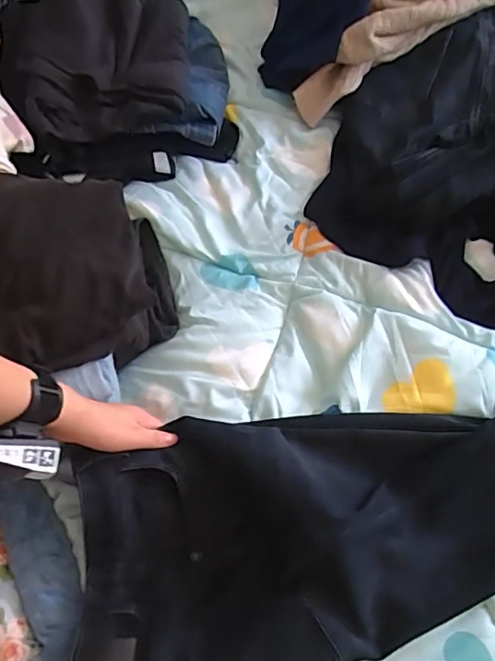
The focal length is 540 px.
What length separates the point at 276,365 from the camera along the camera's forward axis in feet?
2.22

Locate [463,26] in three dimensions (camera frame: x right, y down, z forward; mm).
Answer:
(310, -432, 773)

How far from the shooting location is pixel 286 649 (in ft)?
1.64

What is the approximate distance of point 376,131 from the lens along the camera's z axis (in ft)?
2.50

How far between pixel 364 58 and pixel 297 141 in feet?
0.47

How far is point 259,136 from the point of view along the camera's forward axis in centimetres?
83.5

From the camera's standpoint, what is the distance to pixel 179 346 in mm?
689

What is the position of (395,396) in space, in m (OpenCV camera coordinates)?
(0.183, 0.082, 0.638)

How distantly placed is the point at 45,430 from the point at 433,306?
0.47 meters

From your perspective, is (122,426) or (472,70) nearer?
(122,426)

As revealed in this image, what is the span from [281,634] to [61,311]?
383mm

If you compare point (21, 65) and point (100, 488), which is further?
point (21, 65)

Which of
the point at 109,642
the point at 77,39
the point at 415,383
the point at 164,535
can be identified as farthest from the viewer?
the point at 77,39

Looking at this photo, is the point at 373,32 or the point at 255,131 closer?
the point at 373,32

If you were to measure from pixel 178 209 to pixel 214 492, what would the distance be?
1.363 ft

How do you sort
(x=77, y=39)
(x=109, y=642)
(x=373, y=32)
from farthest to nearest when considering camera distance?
1. (x=77, y=39)
2. (x=373, y=32)
3. (x=109, y=642)

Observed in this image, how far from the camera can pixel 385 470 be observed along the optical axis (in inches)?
22.84

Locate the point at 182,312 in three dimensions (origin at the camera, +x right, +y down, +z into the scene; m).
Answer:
(-0.082, -0.022, 0.719)

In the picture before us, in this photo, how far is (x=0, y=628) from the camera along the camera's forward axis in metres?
0.57

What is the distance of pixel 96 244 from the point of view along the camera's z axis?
1.899 feet

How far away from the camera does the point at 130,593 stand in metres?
0.56

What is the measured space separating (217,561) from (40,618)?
0.20 metres

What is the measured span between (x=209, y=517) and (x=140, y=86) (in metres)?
0.57
